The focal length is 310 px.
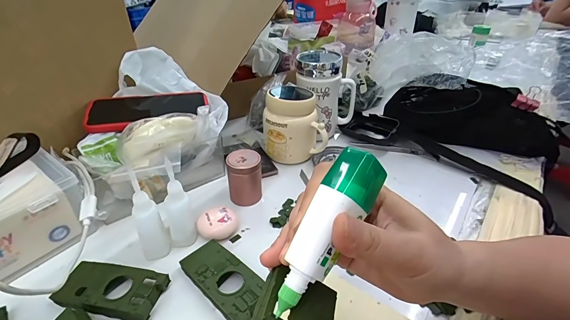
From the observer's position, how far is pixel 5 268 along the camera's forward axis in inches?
12.76

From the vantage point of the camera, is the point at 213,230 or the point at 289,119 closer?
the point at 213,230

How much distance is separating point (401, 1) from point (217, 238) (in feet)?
3.386

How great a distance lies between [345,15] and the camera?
0.886 meters

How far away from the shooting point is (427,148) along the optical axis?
0.530m

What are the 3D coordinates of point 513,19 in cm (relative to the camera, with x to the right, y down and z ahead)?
(93.4, -57.6, 128.8)

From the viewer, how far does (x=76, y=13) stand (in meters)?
0.419

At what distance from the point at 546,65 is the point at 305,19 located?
67.8cm

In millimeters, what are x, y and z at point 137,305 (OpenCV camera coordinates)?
(-137, 135, 292)

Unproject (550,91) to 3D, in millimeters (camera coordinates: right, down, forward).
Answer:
(508, -131, 602)

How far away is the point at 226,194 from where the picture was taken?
0.438 metres

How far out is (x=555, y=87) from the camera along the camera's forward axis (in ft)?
1.971

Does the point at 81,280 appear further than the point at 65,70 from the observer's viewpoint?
No

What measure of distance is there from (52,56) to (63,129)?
0.100 meters

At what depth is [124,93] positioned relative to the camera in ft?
1.636

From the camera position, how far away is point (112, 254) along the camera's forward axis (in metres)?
0.366

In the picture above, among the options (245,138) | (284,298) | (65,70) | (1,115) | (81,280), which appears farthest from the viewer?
(245,138)

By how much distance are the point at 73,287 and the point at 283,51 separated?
53.9cm

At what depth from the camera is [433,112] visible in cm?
51.2

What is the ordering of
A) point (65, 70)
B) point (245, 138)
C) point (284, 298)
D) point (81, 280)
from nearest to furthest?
point (284, 298) < point (81, 280) < point (65, 70) < point (245, 138)

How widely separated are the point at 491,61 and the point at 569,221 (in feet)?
4.534

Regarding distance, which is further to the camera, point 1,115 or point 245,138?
point 245,138

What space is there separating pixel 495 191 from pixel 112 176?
19.78 inches
